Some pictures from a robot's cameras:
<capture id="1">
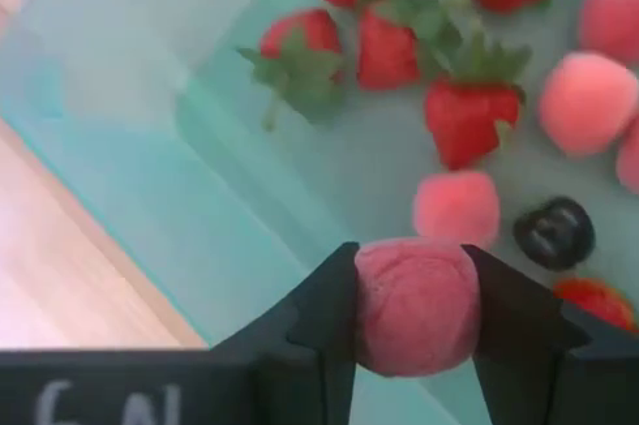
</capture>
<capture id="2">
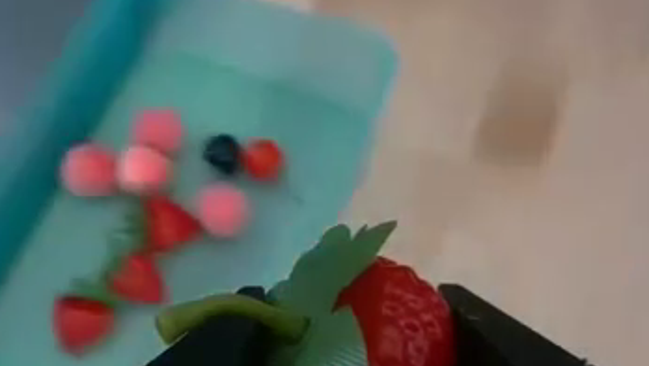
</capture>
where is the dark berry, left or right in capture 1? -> Right
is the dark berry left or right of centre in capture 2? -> Left
